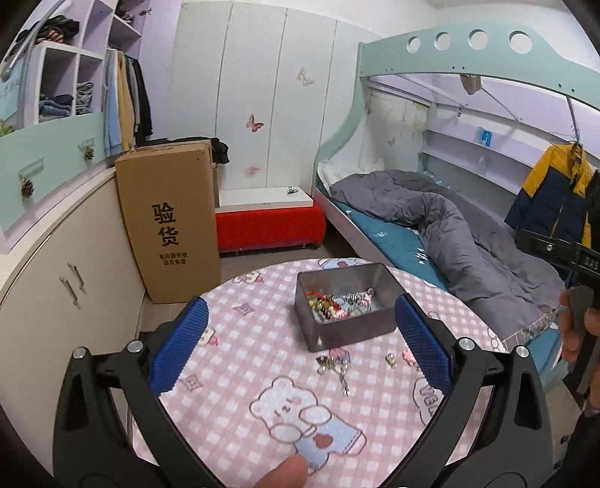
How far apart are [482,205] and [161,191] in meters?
2.180

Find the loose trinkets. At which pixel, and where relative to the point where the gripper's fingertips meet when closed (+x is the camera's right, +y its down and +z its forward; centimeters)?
(334, 366), offset (4.1, 13.6, 12.7)

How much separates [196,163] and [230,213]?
55.8cm

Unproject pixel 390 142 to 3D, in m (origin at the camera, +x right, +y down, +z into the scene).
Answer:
(0.804, -0.807, 1.881)

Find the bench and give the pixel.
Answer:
[375,432]

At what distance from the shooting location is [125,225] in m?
0.875

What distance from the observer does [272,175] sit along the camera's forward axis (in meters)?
1.725

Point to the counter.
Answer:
(240, 375)

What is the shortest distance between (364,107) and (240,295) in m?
1.811

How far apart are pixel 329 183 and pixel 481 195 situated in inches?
51.05

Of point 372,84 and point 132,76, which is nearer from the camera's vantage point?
point 132,76

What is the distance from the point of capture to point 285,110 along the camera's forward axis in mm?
1502

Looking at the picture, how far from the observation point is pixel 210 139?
3.994 feet

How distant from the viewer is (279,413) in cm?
19.8

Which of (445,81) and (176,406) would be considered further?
(445,81)

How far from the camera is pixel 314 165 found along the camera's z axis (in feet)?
5.857

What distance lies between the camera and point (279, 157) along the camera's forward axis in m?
1.669

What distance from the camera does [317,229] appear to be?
1654 mm

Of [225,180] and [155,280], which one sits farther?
[225,180]

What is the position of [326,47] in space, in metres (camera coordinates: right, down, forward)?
(0.179, -1.368, 1.320)
